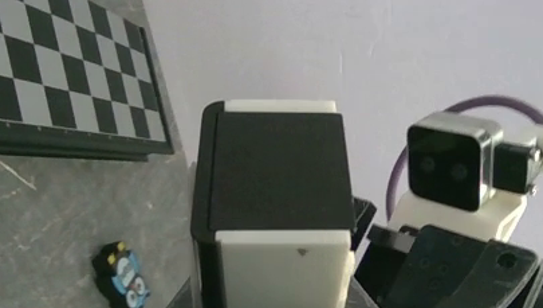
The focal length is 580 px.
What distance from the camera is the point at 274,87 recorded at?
84.1 cm

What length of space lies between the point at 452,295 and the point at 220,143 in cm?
16.6

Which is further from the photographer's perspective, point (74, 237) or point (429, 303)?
point (74, 237)

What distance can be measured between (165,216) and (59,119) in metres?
0.251

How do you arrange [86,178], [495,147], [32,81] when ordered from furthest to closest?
[86,178]
[32,81]
[495,147]

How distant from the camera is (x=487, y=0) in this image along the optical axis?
2.518ft

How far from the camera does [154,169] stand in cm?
72.8

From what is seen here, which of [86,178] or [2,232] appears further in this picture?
[86,178]

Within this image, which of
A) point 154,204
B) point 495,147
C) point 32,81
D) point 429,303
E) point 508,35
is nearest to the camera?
point 429,303

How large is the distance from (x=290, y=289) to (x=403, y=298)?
182 millimetres

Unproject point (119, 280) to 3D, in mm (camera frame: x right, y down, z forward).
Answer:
(-144, 120, 547)

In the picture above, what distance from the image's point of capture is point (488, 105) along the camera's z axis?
30.40 inches

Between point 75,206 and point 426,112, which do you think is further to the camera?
point 426,112

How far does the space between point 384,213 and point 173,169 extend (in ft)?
0.972

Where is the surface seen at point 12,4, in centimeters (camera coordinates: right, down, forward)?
(-20.8, -11.9, 48.0)

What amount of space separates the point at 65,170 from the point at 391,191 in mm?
442

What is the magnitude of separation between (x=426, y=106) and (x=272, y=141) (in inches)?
28.85

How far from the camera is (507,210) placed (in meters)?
0.277

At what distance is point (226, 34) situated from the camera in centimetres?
85.3

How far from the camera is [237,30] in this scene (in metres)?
0.849

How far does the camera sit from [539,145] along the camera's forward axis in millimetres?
282

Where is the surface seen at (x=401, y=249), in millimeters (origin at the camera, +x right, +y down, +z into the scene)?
(65, 47, 284)

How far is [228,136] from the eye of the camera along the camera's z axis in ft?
0.309
